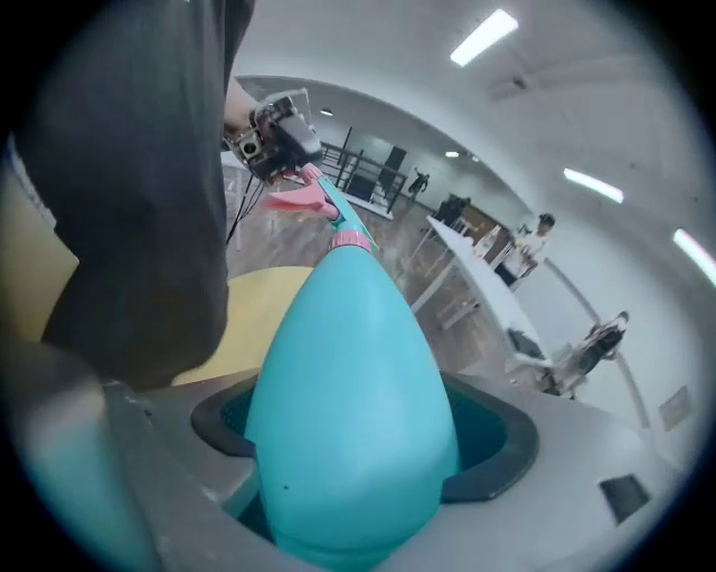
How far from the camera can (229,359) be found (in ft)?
0.890

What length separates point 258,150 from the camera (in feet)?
0.653

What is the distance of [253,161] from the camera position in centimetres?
20.9

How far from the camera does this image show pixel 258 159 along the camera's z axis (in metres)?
0.208

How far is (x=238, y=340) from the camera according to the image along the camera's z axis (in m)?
0.305

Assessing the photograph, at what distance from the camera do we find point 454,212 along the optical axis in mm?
3751

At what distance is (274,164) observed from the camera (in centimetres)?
21.8

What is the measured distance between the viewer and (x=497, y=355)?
0.676m

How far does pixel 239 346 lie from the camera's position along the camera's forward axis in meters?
0.298
